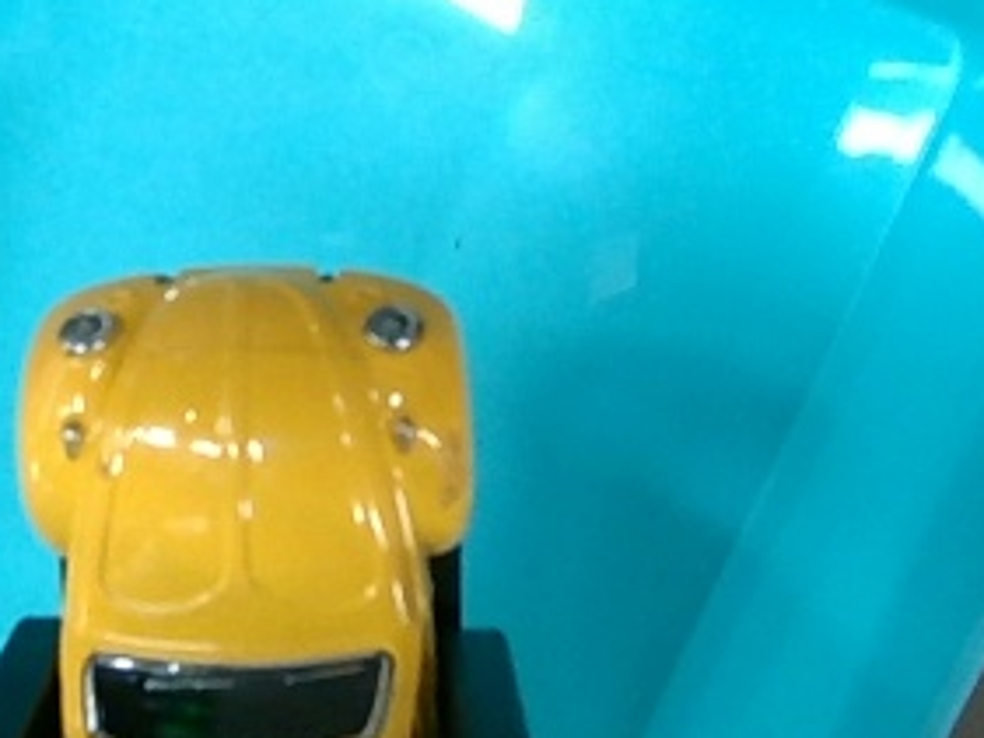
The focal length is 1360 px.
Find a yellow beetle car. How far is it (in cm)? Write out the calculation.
Position in the image: (243, 431)
Edge pixels: (61, 664), (432, 664)
Size in pixels = 432 - 61 = 371 px
Physical size ≈ 3.6 cm
Distance from the camera = focal length · physical size / size in pixels = 1360 · 3.6 / 371 = 13.2 cm
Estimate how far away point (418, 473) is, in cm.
13.7
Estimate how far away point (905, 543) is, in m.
0.240
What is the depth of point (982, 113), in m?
0.274
